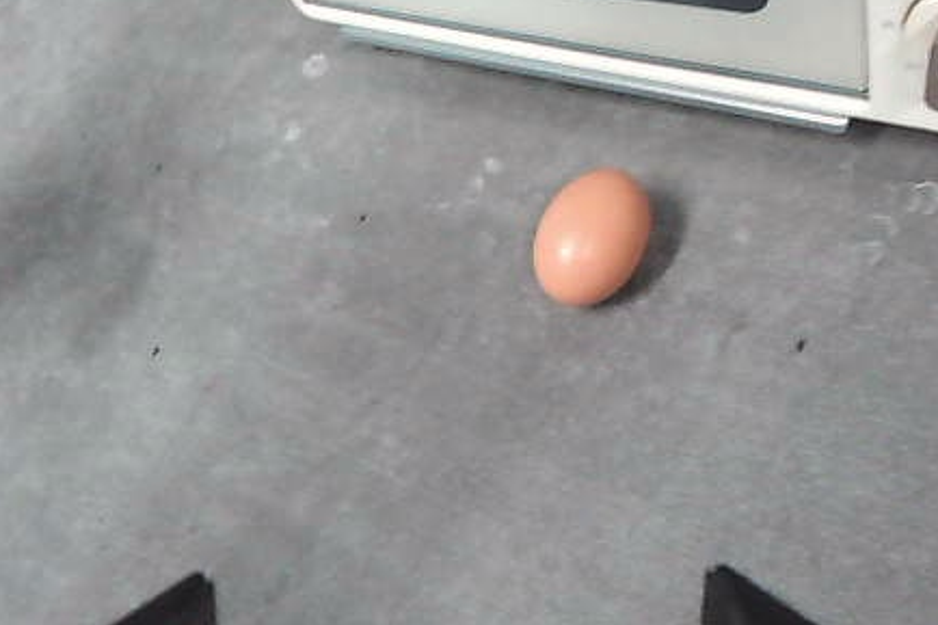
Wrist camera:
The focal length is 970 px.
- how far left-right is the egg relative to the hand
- Right 5.3 centimetres.
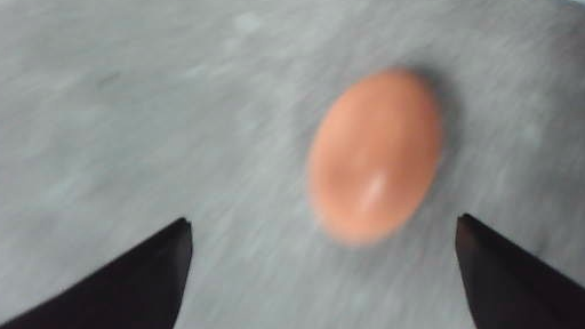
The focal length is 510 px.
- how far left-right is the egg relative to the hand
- Right 1.6 centimetres.
